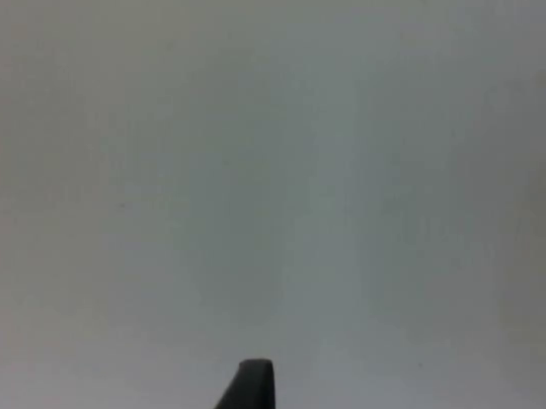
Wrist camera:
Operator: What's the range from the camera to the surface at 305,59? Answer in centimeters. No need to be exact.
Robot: It's 36 cm away.
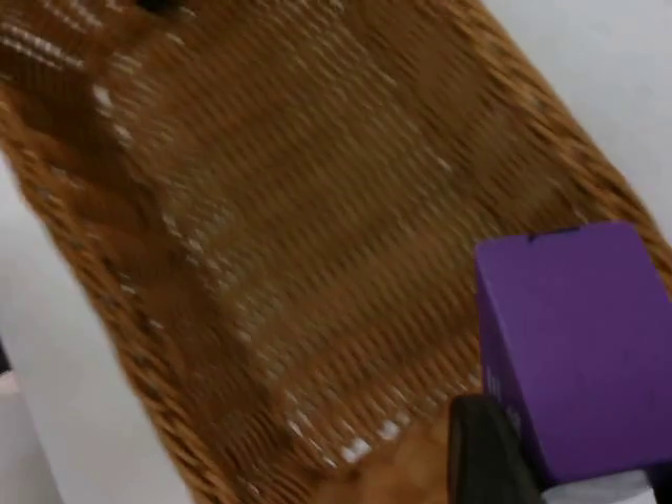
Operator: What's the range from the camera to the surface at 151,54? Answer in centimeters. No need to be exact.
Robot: It's 39 cm away.
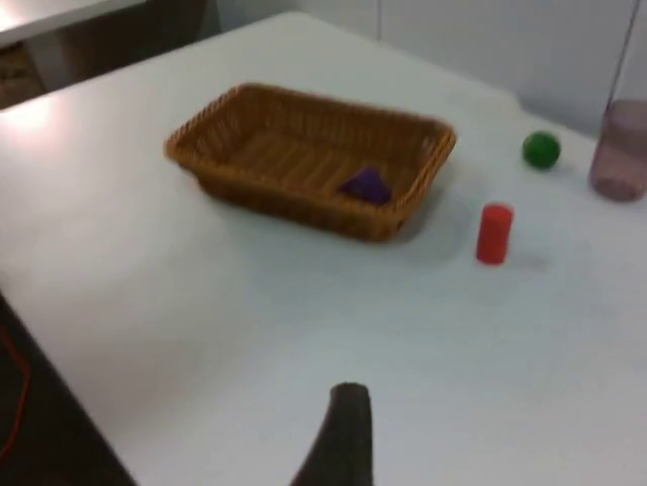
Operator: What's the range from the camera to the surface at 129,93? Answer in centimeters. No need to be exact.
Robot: It's 92 cm away.
